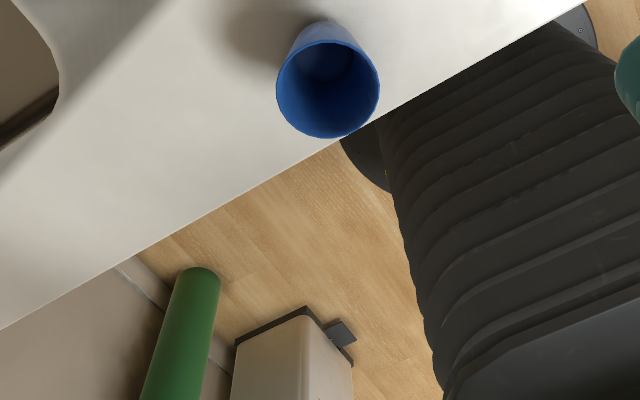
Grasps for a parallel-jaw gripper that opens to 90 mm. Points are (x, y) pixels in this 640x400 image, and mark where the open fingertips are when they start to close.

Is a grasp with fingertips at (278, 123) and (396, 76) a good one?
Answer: Yes

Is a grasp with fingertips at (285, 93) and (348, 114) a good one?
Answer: No

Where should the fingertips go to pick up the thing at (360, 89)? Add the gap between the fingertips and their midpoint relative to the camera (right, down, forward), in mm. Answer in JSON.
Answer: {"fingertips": [[265, 60], [384, 50]], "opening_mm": 88, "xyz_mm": [3, -107, 414]}

